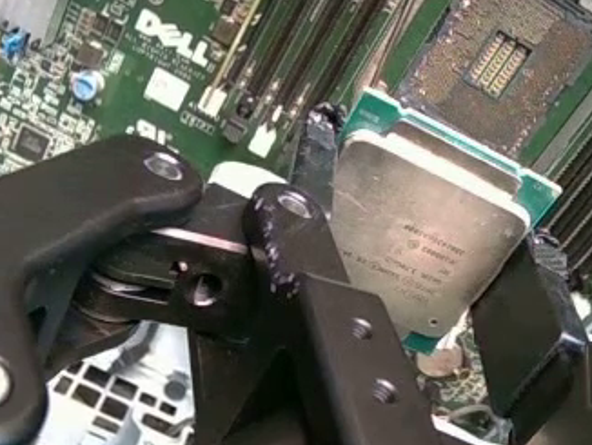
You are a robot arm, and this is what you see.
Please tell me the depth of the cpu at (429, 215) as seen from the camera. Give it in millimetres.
142
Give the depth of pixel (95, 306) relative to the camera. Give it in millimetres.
105
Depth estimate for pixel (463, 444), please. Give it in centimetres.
9
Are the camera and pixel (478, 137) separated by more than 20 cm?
Yes.
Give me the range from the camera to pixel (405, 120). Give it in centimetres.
14
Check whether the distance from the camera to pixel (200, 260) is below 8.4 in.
Yes.
